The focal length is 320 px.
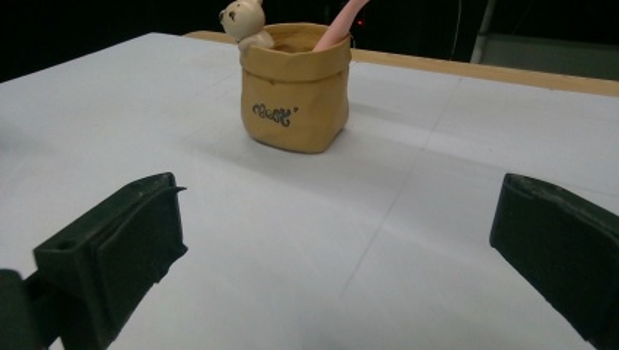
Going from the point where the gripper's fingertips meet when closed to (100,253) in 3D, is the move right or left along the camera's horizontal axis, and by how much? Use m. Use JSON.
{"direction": "left", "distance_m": 0.046}

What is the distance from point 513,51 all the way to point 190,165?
164.1 centimetres

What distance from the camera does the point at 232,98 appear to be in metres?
0.32

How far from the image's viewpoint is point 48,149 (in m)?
0.27

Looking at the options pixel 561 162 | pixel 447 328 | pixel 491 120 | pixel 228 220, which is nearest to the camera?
pixel 447 328

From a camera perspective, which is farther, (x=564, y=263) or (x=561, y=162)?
(x=561, y=162)

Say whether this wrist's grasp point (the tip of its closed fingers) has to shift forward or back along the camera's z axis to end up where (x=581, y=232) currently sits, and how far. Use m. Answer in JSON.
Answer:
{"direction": "back", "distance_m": 0.047}

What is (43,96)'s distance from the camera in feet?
1.17

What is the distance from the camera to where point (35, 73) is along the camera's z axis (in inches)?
16.53

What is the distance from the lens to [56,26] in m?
0.97

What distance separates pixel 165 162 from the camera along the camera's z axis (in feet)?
0.80

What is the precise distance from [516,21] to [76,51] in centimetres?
170.8

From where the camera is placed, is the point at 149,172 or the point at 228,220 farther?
the point at 149,172

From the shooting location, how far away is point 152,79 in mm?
380

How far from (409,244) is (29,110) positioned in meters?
0.40

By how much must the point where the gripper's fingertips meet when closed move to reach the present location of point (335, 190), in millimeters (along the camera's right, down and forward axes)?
(8, 4, 94)

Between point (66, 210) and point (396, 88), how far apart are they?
0.964 ft

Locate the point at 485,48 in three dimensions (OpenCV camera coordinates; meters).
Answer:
(0.811, -0.579, 1.449)

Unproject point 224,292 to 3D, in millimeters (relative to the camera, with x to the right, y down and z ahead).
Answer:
(-41, 58, 154)

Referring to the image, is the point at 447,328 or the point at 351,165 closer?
the point at 447,328

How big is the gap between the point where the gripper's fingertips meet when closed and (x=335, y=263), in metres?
0.07

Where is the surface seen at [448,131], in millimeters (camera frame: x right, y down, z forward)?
(111, -34, 252)

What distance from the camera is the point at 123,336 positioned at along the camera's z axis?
140 mm

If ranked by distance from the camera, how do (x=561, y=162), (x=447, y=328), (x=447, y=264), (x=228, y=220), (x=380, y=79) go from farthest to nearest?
(x=380, y=79), (x=561, y=162), (x=228, y=220), (x=447, y=264), (x=447, y=328)

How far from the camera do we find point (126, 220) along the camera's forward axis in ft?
0.21

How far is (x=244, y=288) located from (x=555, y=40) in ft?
5.57
